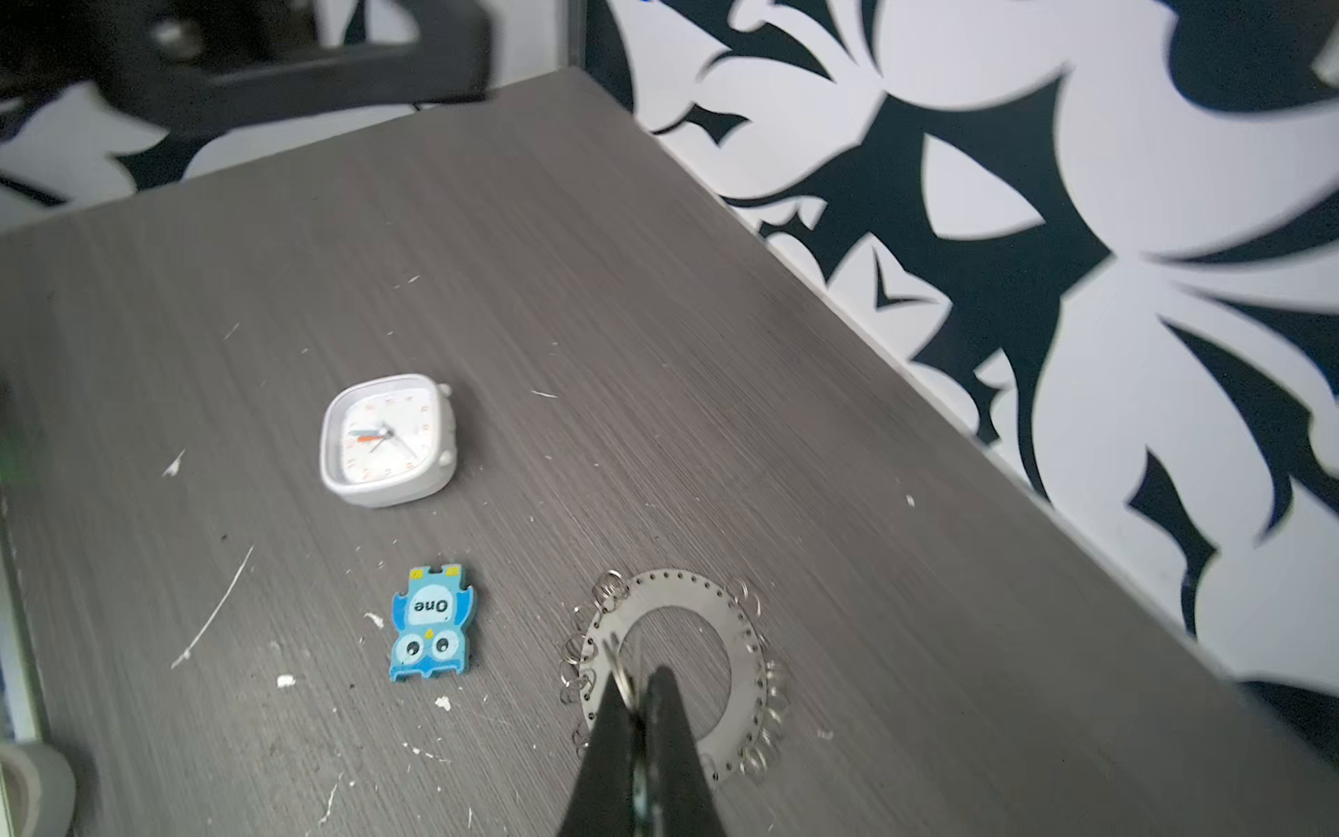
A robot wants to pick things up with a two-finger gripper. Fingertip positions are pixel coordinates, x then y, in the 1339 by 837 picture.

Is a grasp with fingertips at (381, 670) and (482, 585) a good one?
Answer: Yes

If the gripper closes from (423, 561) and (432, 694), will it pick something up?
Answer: Yes

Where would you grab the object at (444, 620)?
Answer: [[381, 628], [492, 616]]

